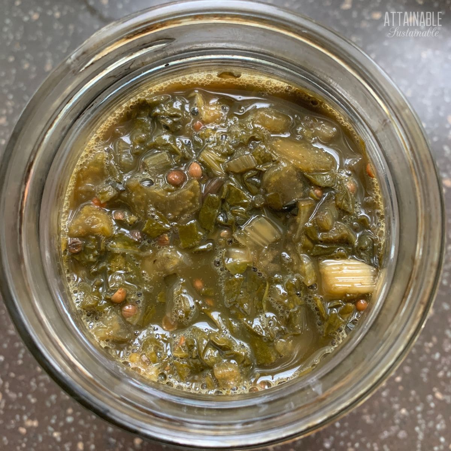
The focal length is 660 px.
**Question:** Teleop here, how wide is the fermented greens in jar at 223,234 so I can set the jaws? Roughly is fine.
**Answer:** approx. 7 centimetres

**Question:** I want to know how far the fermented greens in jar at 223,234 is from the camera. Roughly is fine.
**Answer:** approx. 15 centimetres

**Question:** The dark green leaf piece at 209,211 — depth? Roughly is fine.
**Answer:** approx. 15 centimetres

